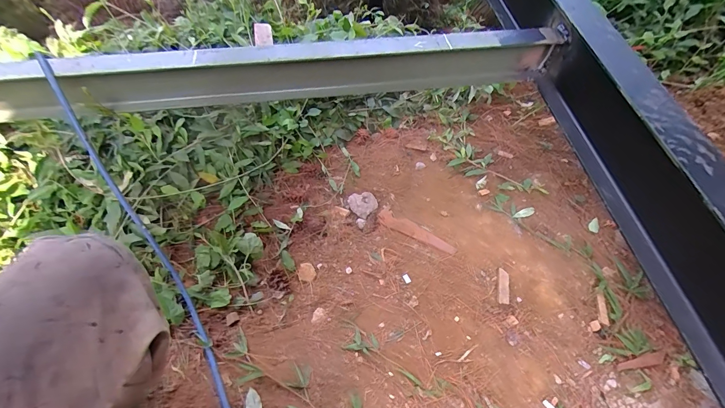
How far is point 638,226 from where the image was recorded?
1.930 ft

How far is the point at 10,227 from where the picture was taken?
0.75m

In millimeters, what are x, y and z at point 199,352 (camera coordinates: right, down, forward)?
(-309, 281, 649)

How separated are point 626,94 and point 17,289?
84.8 centimetres

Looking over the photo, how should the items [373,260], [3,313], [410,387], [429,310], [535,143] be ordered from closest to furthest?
[3,313] < [410,387] < [429,310] < [373,260] < [535,143]

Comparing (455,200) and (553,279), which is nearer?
(553,279)

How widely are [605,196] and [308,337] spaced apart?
2.028 feet

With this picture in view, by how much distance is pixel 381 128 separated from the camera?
1008 mm

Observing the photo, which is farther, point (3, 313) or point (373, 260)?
point (373, 260)

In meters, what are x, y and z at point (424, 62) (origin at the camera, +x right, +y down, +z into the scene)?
(0.134, -0.308, 0.746)

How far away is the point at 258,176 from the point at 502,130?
712mm

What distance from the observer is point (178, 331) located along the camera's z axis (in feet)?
2.19

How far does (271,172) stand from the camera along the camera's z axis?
0.90 metres

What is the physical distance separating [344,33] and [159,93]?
0.61 m

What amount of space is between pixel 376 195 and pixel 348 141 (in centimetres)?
21.0

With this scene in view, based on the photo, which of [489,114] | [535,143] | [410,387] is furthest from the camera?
[489,114]

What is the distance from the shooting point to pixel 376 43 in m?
0.70

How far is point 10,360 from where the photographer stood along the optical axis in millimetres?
309

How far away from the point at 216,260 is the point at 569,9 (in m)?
0.90

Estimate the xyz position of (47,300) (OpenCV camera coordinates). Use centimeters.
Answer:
(-30.8, 9.4, 33.4)

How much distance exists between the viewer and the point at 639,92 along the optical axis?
0.56 m

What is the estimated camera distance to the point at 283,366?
2.053 ft

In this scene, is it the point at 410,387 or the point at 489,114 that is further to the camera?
the point at 489,114
